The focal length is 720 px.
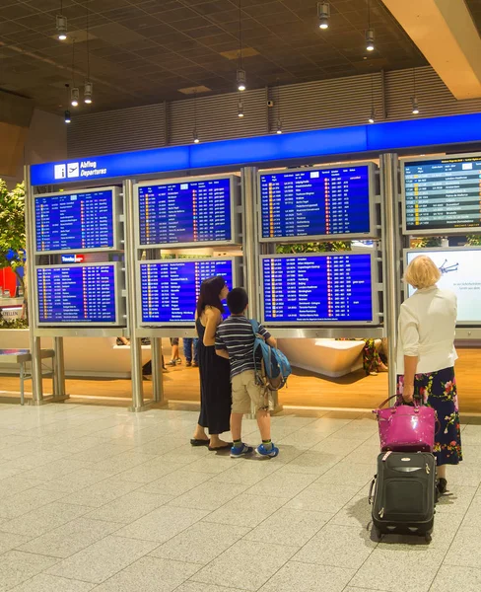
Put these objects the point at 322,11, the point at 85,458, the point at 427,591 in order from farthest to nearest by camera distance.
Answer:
the point at 322,11
the point at 85,458
the point at 427,591

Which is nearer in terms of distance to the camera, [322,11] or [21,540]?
[21,540]

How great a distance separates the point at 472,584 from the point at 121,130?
52.3ft

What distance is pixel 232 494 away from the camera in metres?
4.54

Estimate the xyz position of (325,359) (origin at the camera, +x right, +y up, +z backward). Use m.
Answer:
(1.17, -0.87, -9.90)

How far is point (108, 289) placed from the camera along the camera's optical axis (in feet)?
25.3

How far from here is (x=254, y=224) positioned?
276 inches

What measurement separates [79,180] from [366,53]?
775 cm

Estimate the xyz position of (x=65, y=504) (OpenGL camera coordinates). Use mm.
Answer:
(-1080, -1286, -4453)

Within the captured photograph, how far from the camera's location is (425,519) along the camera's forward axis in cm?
354

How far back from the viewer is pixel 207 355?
576 centimetres

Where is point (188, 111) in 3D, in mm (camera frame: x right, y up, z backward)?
(-1212, 4307, -16906)

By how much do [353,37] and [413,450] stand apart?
406 inches

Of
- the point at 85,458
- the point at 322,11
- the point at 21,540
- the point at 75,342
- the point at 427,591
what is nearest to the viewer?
the point at 427,591

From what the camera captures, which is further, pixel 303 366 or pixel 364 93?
pixel 364 93

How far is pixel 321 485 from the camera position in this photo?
4.65 m

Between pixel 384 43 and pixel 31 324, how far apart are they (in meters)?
8.50

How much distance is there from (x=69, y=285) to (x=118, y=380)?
278cm

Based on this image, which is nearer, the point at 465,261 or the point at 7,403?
the point at 465,261

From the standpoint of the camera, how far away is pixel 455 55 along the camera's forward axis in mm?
10688

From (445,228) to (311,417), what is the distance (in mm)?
2178

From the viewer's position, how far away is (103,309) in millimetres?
7746

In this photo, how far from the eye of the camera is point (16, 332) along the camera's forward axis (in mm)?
11000
